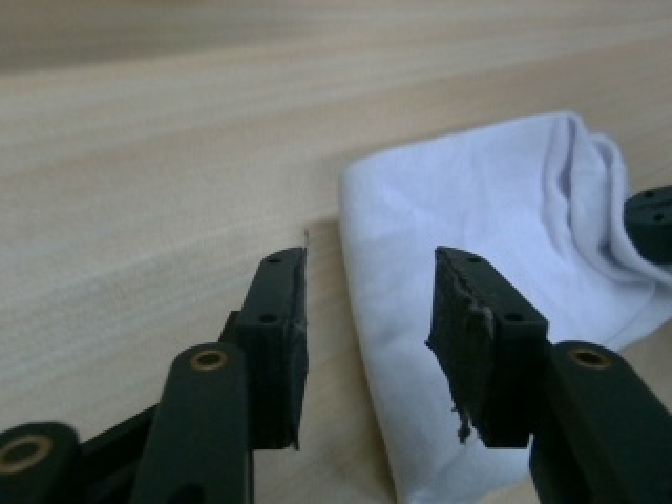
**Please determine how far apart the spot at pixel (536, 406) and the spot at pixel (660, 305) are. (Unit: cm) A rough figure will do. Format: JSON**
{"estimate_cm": 15}

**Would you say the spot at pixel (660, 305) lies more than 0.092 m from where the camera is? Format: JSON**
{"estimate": true}

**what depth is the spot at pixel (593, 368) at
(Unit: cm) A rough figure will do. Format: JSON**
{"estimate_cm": 6}

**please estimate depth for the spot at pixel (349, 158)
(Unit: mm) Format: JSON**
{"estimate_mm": 159}

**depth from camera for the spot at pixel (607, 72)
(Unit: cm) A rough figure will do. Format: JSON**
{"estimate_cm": 25}

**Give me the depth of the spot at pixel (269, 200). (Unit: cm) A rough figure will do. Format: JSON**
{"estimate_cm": 14}

